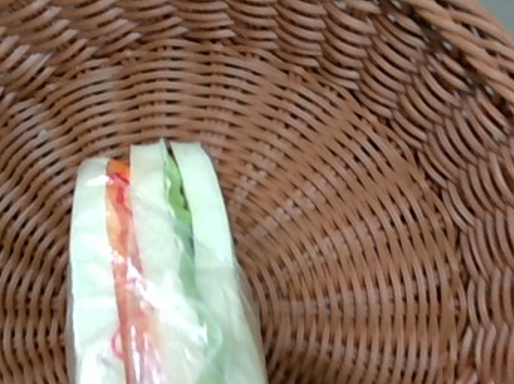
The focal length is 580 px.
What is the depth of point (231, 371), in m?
0.155
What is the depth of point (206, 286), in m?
0.165
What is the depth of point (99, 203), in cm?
17.3
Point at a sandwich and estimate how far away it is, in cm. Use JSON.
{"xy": [167, 372], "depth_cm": 15.1}
